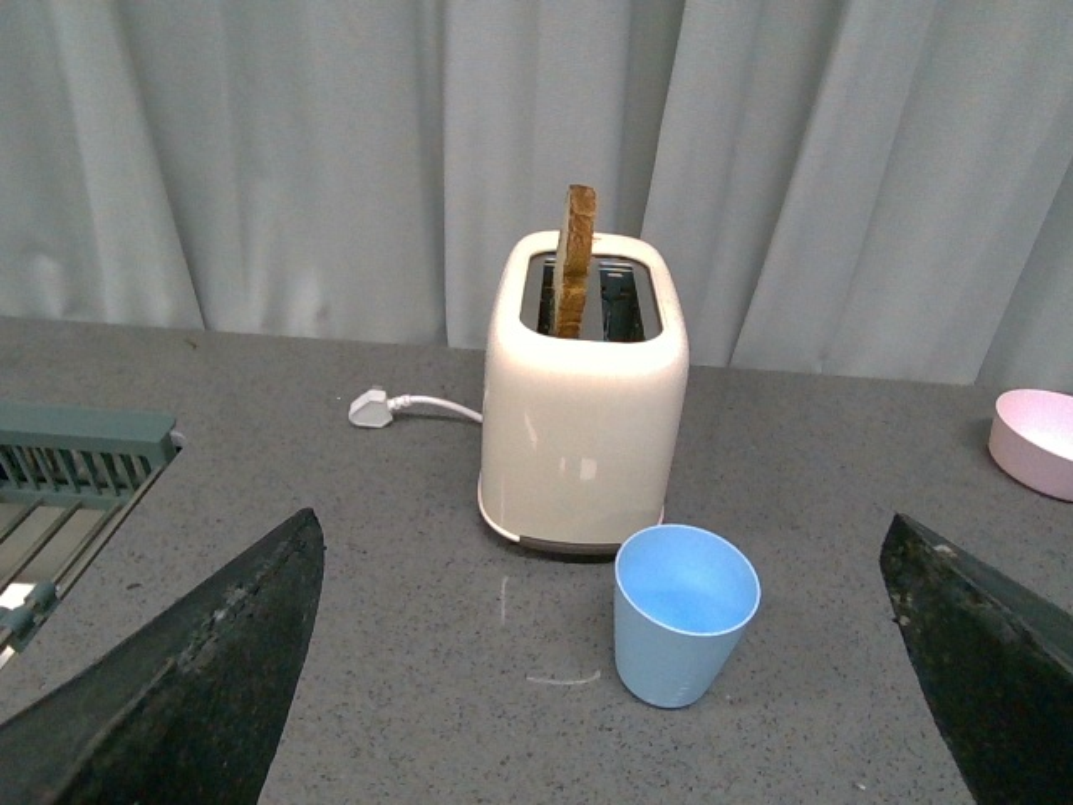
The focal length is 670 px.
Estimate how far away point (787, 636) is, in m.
0.436
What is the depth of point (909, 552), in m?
0.093
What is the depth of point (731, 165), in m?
0.610
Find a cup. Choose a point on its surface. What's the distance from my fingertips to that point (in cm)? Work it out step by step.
Where the fingertips would meet: at (603, 534), depth: about 10.2 cm
Cup: at (688, 587), depth: about 40.9 cm
Ahead = object depth - fingertip depth = 40.9 - 10.2 = 30.7 cm
Right of the fingertips: about 8.3 cm
Down from the fingertips: about 8.9 cm
Distance = sqrt(ahead^2 + right^2 + down^2) = sqrt(30.7^2 + 8.3^2 + 8.9^2) = 33.0 cm
